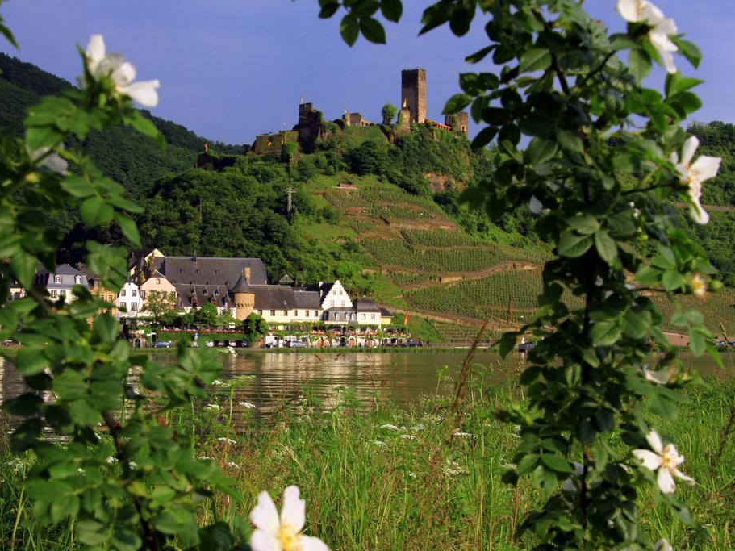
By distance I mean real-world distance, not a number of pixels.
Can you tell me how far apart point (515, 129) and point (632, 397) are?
0.56 meters

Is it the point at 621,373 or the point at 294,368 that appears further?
the point at 294,368

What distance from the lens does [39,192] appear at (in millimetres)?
1342

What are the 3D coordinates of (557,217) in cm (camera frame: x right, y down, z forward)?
(35, -11, 155)

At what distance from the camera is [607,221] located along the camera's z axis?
1.42 meters

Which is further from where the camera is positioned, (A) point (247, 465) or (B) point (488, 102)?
(A) point (247, 465)

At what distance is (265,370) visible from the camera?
22689 mm

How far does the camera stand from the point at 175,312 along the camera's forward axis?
227 feet

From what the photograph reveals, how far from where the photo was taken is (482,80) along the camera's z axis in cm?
158

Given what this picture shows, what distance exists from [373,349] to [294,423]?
5695 centimetres

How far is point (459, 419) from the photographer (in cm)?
401

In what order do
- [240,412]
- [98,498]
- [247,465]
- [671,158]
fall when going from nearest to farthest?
[98,498] → [671,158] → [247,465] → [240,412]

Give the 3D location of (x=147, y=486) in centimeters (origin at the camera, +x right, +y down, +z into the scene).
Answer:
(-39, 37, 147)

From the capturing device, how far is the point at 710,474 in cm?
352

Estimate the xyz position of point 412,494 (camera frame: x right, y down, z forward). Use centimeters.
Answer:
(22, 109, 414)

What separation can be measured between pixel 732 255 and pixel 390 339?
31824 mm

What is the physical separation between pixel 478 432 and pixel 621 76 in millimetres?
4257

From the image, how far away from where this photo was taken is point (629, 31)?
54.7 inches

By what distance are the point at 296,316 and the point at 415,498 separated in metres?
75.2

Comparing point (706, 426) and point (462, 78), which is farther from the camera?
point (706, 426)

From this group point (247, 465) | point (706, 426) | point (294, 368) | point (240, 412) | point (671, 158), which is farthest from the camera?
point (294, 368)

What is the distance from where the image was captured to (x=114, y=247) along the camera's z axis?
1362 millimetres

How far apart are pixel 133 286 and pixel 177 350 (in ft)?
237
